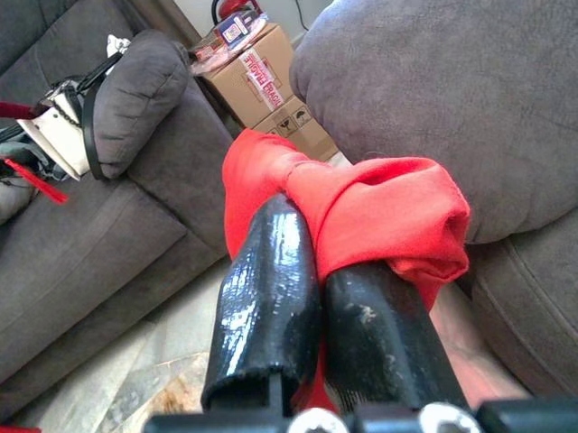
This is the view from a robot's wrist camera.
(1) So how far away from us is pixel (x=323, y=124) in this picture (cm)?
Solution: 27.6 centimetres
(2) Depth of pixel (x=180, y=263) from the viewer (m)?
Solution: 0.920 metres
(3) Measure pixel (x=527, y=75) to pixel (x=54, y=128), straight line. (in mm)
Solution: 901 millimetres
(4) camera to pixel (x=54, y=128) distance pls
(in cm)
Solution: 81.3 centimetres
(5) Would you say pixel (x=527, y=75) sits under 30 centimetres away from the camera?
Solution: yes
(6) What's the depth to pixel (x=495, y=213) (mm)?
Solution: 226 millimetres
